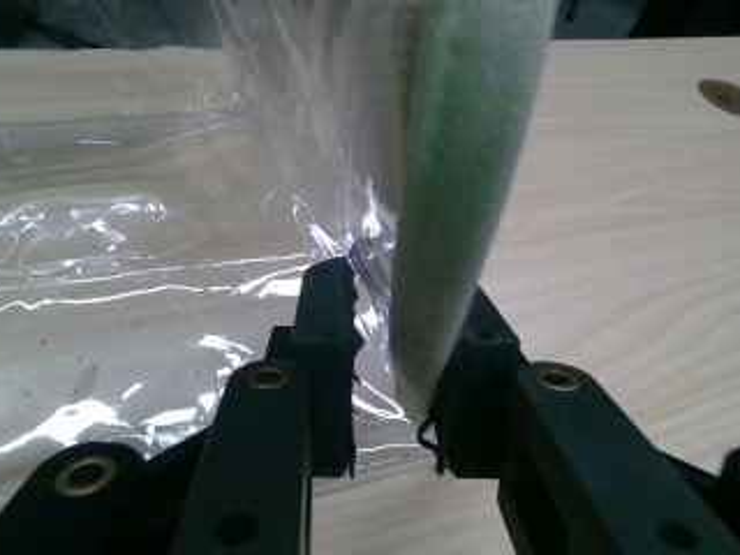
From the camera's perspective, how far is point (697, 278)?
258 mm

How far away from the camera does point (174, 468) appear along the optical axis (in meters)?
0.064

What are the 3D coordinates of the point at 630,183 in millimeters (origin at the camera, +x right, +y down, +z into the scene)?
(150, -54, 298)

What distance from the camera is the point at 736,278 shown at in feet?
0.863

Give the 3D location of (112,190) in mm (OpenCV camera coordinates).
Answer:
(-121, -41, 229)

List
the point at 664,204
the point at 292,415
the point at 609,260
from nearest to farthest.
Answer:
the point at 292,415, the point at 609,260, the point at 664,204

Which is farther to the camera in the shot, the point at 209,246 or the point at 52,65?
the point at 52,65

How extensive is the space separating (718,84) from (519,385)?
43.9 cm

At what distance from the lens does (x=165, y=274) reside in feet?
0.677

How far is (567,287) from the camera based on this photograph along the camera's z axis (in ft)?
0.786

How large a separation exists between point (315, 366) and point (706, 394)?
0.675 feet

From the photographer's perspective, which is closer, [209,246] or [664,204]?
[209,246]

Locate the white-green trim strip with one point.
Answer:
(454, 195)

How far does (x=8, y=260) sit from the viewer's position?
19.6 cm

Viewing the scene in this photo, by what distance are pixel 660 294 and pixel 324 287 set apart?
0.692 feet

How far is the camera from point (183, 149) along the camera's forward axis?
253 millimetres

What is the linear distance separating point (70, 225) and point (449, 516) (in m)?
0.193

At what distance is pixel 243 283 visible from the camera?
0.210 metres
